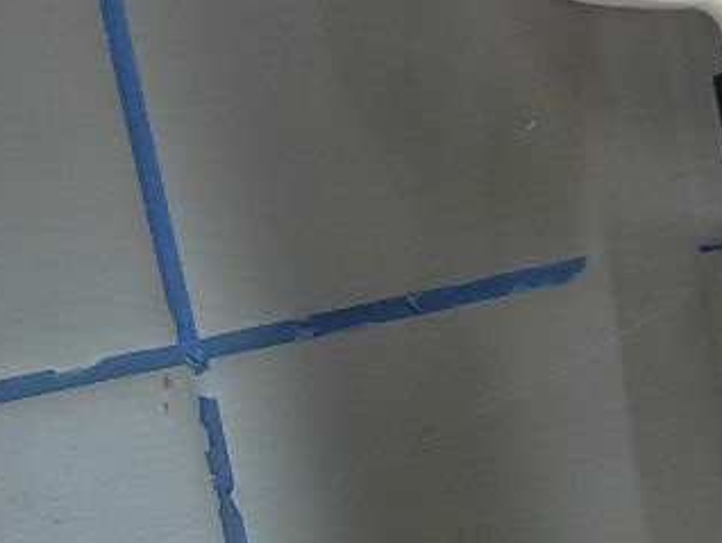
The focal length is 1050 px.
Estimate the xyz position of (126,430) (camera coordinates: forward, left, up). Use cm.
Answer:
(47.6, 10.8, -7.3)

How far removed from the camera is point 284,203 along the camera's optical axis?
1.568 ft

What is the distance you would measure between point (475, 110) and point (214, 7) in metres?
0.124

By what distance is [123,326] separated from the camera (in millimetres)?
474

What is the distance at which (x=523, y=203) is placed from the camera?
48.6 centimetres

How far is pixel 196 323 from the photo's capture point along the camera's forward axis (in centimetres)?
47.7

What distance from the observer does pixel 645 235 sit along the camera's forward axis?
1.611ft

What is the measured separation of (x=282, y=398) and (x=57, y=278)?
11.5cm

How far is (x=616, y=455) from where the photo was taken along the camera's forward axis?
19.43 inches

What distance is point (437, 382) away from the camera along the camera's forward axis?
486 millimetres

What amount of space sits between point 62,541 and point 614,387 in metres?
0.267

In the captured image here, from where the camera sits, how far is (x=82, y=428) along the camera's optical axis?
47.5 cm

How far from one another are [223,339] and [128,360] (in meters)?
0.044

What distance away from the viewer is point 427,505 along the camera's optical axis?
19.21 inches

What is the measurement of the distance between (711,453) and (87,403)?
0.292 m

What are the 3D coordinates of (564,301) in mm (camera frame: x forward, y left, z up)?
(489, -93, -14)

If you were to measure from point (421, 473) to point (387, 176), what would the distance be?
13.8 cm

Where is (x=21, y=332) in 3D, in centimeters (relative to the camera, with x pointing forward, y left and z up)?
(47.1, 15.4, -2.8)
